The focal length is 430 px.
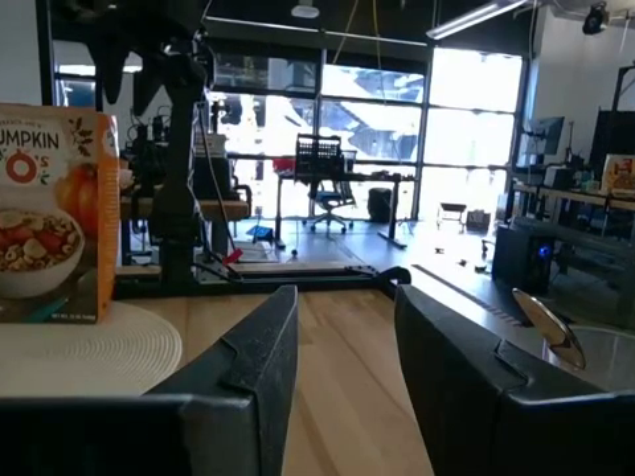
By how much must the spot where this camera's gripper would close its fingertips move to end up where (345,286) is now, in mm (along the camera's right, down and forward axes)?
(44, 71, 701)

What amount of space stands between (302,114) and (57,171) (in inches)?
172.92

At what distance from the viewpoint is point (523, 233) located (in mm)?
3264

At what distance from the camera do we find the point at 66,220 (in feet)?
1.771

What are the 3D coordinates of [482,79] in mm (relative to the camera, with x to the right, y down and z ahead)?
(1860, -1785, 4923)

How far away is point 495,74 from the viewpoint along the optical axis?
4921 millimetres

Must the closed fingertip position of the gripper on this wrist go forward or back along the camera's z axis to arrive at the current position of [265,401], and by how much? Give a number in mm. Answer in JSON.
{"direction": "back", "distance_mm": 43}

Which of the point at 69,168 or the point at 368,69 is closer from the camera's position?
the point at 69,168

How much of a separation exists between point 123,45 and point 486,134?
513.2 cm

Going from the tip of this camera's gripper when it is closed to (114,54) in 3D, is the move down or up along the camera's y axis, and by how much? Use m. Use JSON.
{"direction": "up", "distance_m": 0.220}

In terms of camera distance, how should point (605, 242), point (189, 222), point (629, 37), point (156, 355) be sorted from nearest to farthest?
point (156, 355) < point (189, 222) < point (605, 242) < point (629, 37)

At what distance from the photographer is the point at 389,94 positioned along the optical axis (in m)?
4.877

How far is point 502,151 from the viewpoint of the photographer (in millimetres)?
5081

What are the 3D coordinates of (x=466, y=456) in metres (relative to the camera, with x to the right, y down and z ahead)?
(0.024, 0.035, 0.070)

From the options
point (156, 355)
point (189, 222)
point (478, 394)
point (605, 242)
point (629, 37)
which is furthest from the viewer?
point (629, 37)

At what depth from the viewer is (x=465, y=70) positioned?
4.887 m

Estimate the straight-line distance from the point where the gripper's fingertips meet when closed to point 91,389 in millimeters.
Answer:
433

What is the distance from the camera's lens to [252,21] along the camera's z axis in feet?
14.503

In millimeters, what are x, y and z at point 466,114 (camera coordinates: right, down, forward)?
(1698, -1412, 4982)

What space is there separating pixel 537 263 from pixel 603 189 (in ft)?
2.622

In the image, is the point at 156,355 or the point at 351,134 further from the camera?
the point at 351,134

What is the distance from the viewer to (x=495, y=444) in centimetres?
6.1

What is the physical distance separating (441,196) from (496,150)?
0.826 metres

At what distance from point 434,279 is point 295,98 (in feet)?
8.233

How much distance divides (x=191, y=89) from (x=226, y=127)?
4117 mm

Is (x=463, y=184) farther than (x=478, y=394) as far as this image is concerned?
Yes

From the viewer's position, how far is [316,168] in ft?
13.682
